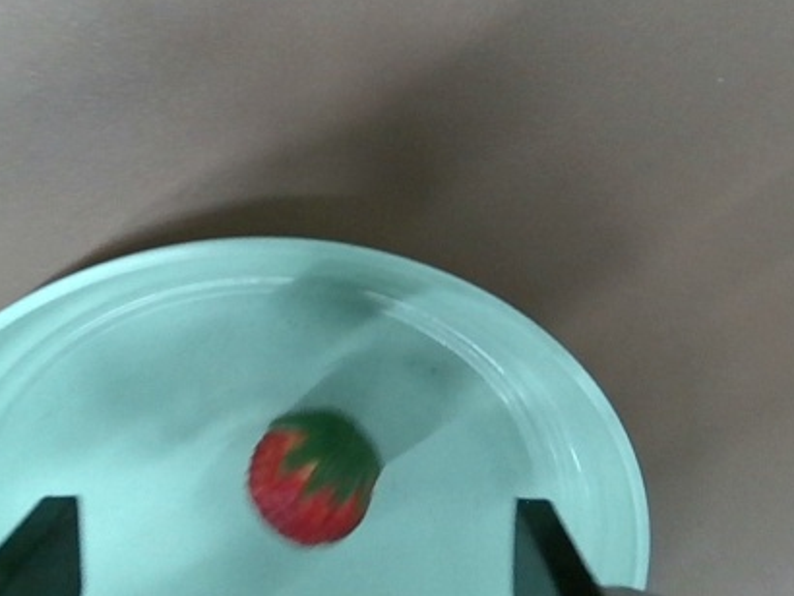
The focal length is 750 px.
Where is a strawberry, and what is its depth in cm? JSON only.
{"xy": [316, 467], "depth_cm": 17.4}
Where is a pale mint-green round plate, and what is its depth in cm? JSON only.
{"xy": [122, 389], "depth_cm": 18.8}
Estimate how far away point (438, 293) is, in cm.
16.6
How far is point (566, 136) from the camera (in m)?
0.182
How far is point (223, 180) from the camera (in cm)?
17.8
